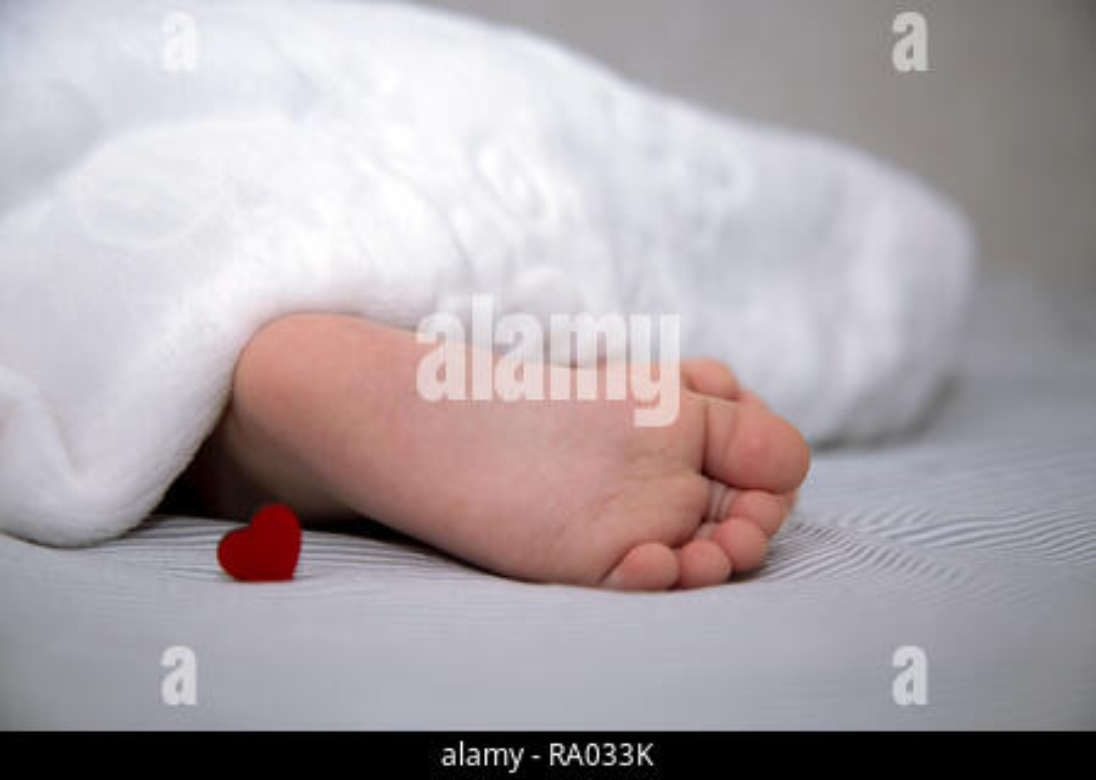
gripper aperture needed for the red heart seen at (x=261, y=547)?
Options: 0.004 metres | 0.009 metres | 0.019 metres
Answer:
0.019 metres
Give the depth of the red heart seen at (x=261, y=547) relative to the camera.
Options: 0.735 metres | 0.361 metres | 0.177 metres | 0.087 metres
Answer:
0.361 metres
